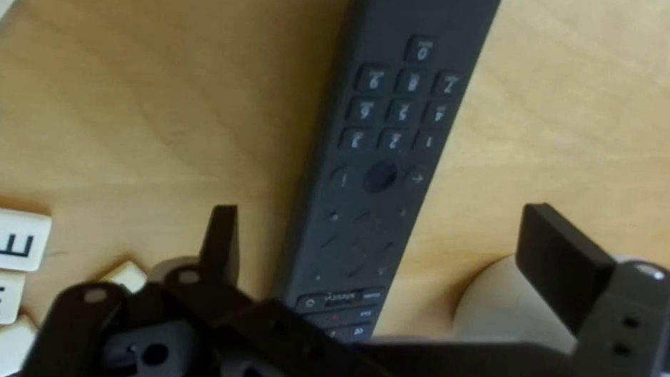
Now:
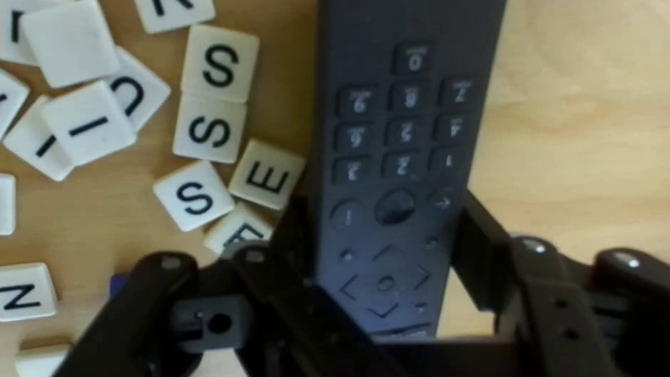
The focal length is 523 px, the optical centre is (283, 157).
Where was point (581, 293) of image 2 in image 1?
on the gripper
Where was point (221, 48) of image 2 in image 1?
out of view
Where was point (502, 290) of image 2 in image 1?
on the gripper
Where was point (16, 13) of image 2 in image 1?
out of view
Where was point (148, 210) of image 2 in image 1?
out of view
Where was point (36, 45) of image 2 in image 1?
out of view
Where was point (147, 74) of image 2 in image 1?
out of view
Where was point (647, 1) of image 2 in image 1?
hidden
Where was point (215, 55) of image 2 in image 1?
out of view
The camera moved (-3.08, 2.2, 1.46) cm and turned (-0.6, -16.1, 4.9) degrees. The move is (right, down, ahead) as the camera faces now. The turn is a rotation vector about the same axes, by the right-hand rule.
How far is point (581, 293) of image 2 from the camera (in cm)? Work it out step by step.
Match in image 1: it moves with the camera, so can't triangulate
Depth ≈ 10.0 cm
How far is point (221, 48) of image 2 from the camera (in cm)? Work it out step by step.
Match in image 1: out of view, so can't triangulate
Depth ≈ 14.5 cm
